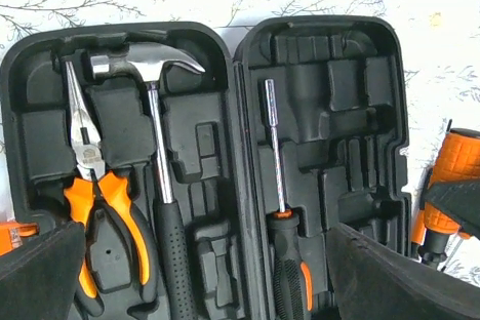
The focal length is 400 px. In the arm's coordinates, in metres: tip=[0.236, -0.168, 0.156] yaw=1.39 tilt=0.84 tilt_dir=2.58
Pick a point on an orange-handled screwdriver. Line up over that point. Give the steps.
Orange-handled screwdriver: at (465, 147)
Going straight down, the gripper lands at: (132, 187)
Error right in the image ≈ 0.171 m
Error up in the image ≈ 0.029 m
Image right, in the arm's axes = (cos(yaw), sin(yaw)) = (cos(1.39), sin(1.39)) = (0.180, 0.984)
Image up, in the arm's axes = (-sin(yaw), cos(yaw)) = (-0.984, 0.180)
Move = error right × image right + error up × image up = 0.171 × (0.180, 0.984) + 0.029 × (-0.984, 0.180) = (0.002, 0.173) m
New position = tip + move = (0.236, -0.168) + (0.002, 0.173) = (0.238, 0.005) m
Distance to move = √(0.002² + 0.173²) = 0.173 m
Already lined up (within 0.02 m)? 0.173 ≥ 0.02, so no
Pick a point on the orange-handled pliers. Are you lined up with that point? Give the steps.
Orange-handled pliers: at (98, 186)
Going straight down, the gripper lands at: (132, 187)
Error right in the image ≈ -0.023 m
Error up in the image ≈ 0.003 m
Image right, in the arm's axes = (cos(yaw), sin(yaw)) = (cos(1.39), sin(1.39)) = (0.180, 0.984)
Image up, in the arm's axes = (-sin(yaw), cos(yaw)) = (-0.984, 0.180)
Move = error right × image right + error up × image up = -0.023 × (0.180, 0.984) + 0.003 × (-0.984, 0.180) = (-0.007, -0.022) m
New position = tip + move = (0.236, -0.168) + (-0.007, -0.022) = (0.229, -0.190) m
Distance to move = √((-0.007)² + (-0.022)²) = 0.023 m
Lined up (within 0.02 m)? 0.023 ≥ 0.02, so no
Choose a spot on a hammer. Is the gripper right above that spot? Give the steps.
Hammer: at (144, 62)
Going straight down, the gripper lands at: (132, 187)
Error right in the image ≈ 0.006 m
Error up in the image ≈ 0.081 m
Image right, in the arm's axes = (cos(yaw), sin(yaw)) = (cos(1.39), sin(1.39)) = (0.180, 0.984)
Image up, in the arm's axes = (-sin(yaw), cos(yaw)) = (-0.984, 0.180)
Move = error right × image right + error up × image up = 0.006 × (0.180, 0.984) + 0.081 × (-0.984, 0.180) = (-0.079, 0.020) m
New position = tip + move = (0.236, -0.168) + (-0.079, 0.020) = (0.157, -0.148) m
Distance to move = √((-0.079)² + 0.020²) = 0.081 m
Lined up (within 0.02 m)? 0.081 ≥ 0.02, so no
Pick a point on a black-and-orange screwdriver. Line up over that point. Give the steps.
Black-and-orange screwdriver: at (291, 277)
Going straight down, the gripper lands at: (132, 187)
Error right in the image ≈ 0.116 m
Error up in the image ≈ -0.071 m
Image right, in the arm's axes = (cos(yaw), sin(yaw)) = (cos(1.39), sin(1.39)) = (0.180, 0.984)
Image up, in the arm's axes = (-sin(yaw), cos(yaw)) = (-0.984, 0.180)
Move = error right × image right + error up × image up = 0.116 × (0.180, 0.984) + (-0.071) × (-0.984, 0.180) = (0.091, 0.101) m
New position = tip + move = (0.236, -0.168) + (0.091, 0.101) = (0.327, -0.067) m
Distance to move = √(0.091² + 0.101²) = 0.136 m
Already lined up (within 0.02 m)? 0.136 ≥ 0.02, so no
